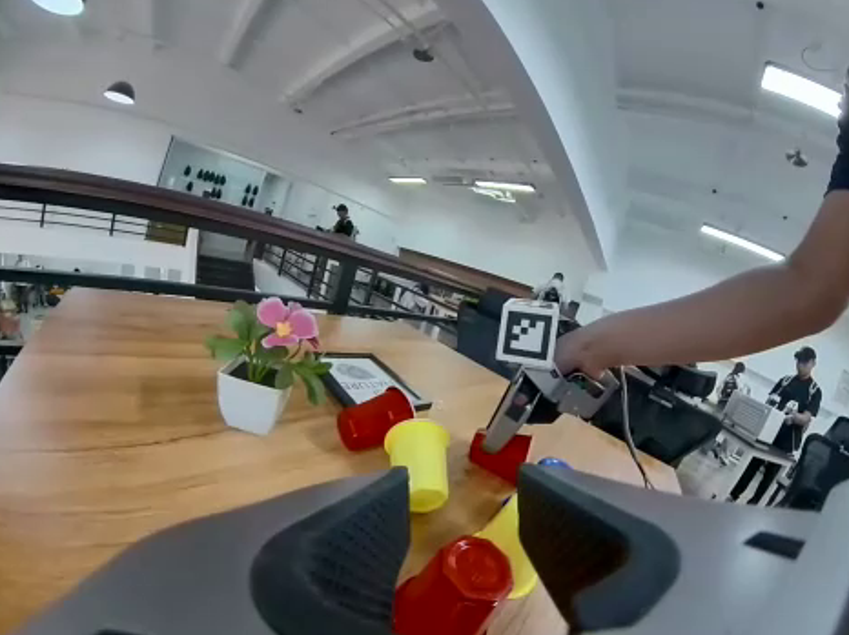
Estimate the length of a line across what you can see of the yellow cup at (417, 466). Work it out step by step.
True size ≈ 9.4 cm
Endpoints: (417, 419), (417, 512)
Size in the image = 512 - 419 = 93 px
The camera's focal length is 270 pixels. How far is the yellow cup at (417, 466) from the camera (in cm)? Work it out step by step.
Depth = focal length × true size / size in the image = 270 × 9.4 / 93 = 27.3 cm
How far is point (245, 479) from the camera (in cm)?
19.7
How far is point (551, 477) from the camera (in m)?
0.080
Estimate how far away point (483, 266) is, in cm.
540.1
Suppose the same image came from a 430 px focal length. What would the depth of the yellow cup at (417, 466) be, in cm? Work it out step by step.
Depth = focal length × true size / size in the image = 430 × 9.4 / 93 = 43.5 cm
